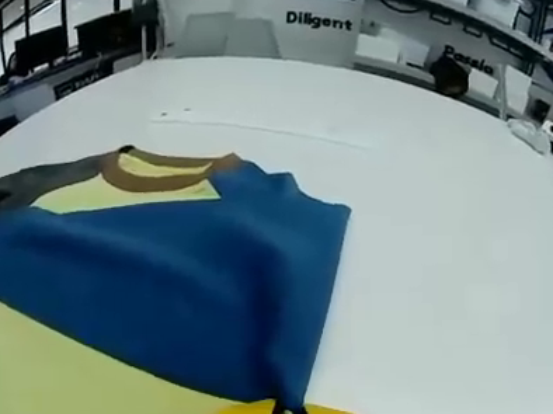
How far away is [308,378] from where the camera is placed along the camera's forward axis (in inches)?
4.30

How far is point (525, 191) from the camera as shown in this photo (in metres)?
0.31

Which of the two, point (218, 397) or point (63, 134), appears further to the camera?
point (63, 134)

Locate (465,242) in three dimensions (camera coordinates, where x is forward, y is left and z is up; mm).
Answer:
(204, -152, -21)

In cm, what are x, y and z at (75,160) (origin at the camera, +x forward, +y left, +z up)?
(28.2, 22.8, 6.6)

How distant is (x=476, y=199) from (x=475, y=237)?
7.6 centimetres

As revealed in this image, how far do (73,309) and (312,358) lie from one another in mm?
134

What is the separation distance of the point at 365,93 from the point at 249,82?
232 millimetres

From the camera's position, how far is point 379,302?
0.15 meters

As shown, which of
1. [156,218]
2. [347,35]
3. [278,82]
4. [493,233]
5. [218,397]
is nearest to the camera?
[218,397]

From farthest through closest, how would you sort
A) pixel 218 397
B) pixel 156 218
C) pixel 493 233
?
pixel 493 233, pixel 156 218, pixel 218 397

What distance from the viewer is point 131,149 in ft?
0.92

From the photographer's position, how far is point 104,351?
4.55 inches

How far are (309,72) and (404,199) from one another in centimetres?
55.4

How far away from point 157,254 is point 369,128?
1.052 ft

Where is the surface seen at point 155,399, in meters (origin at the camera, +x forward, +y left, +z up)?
(0.101, 0.055, -0.081)

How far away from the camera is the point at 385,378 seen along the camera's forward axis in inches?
4.56

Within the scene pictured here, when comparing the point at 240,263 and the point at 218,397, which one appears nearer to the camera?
the point at 218,397

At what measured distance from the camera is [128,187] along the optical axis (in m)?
0.23

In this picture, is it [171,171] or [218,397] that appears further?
[171,171]

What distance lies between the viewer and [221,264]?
15.9 centimetres

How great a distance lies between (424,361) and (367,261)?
7.3 centimetres

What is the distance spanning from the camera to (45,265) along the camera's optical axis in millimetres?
153
